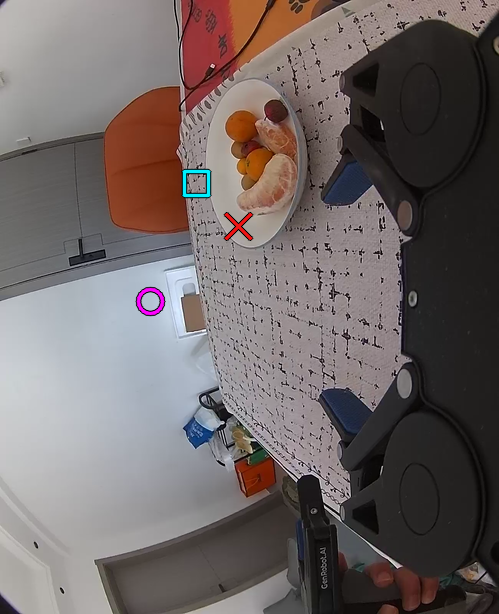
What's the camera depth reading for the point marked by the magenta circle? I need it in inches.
69.8 in
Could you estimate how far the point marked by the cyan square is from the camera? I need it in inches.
20.6 in
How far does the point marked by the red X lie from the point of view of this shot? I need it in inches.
14.6 in
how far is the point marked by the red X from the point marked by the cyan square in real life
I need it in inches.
8.6 in
